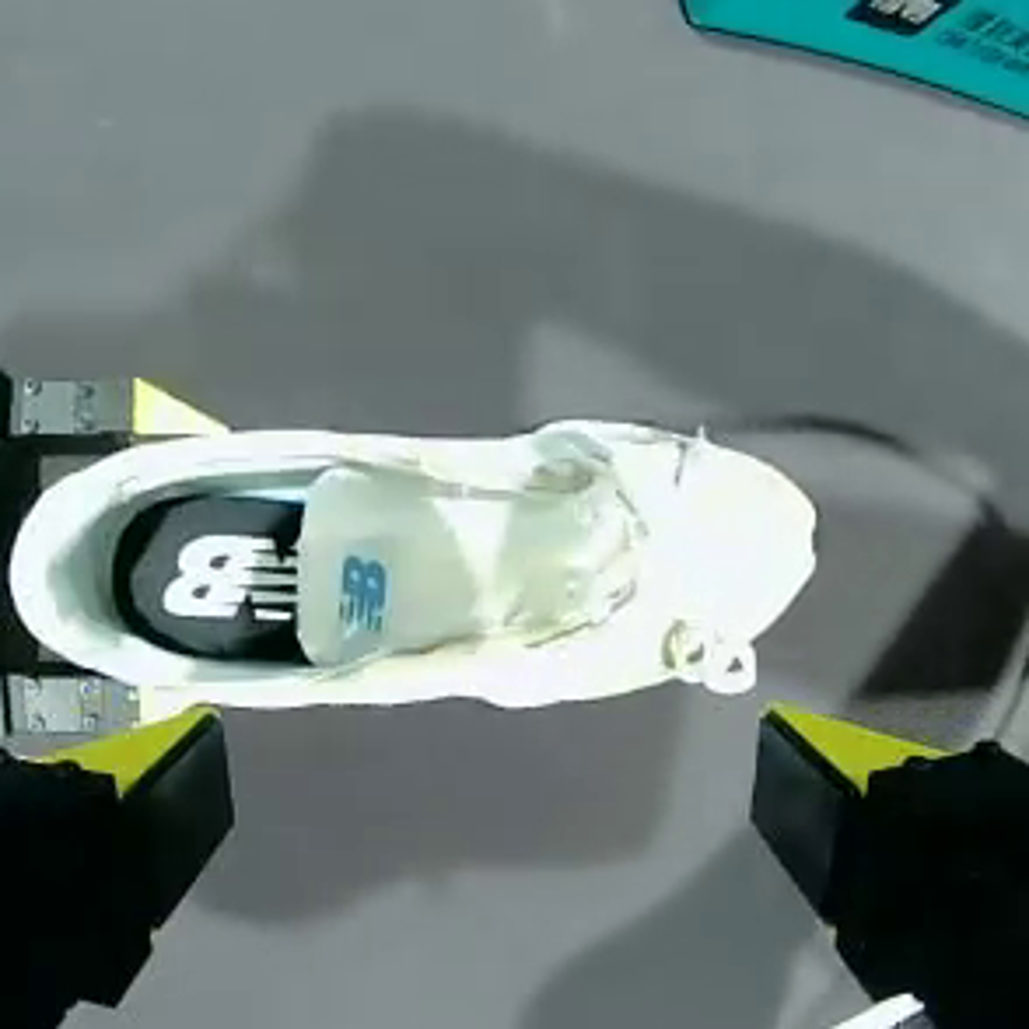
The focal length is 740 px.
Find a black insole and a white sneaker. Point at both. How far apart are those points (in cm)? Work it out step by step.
Black insole: pixel (208, 561), depth ≈ 24.1 cm
White sneaker: pixel (582, 558), depth ≈ 23.1 cm
Difference across the image ≈ 12.6 cm
Depth difference = 24.1 − 23.1 = 1.0 cm
Total distance = √(difference across the image² + depth difference²) = √(12.6² + 1.0²) = 12.6 cm
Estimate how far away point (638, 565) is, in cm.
23.5
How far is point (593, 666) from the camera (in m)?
0.237
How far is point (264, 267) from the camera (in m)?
0.293
